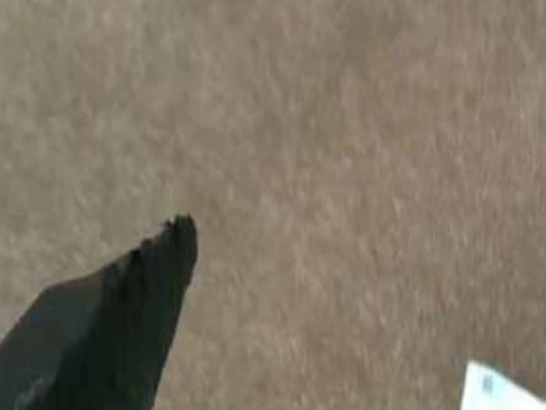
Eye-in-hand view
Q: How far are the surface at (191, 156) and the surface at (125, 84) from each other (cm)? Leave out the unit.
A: 5.7
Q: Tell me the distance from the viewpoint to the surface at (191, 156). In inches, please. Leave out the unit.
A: 13.8
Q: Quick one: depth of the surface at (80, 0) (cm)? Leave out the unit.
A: 40.1
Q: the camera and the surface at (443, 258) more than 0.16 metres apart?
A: Yes.
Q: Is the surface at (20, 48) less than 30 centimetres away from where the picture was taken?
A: No.
